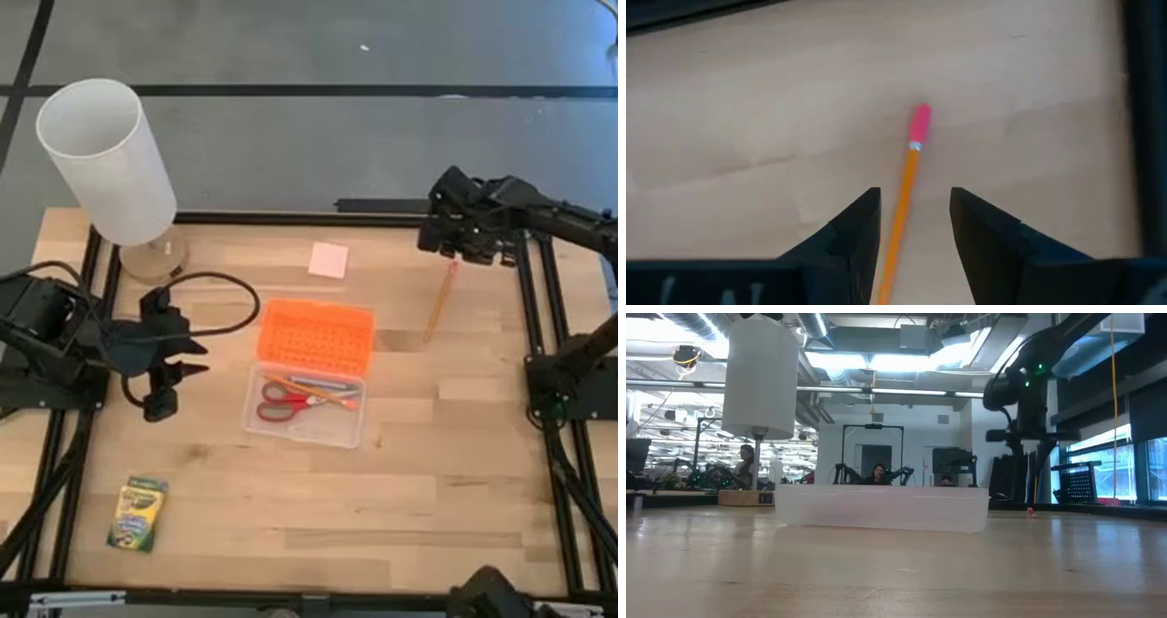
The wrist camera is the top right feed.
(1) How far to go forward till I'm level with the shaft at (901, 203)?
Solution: Roughly 7.4 cm.
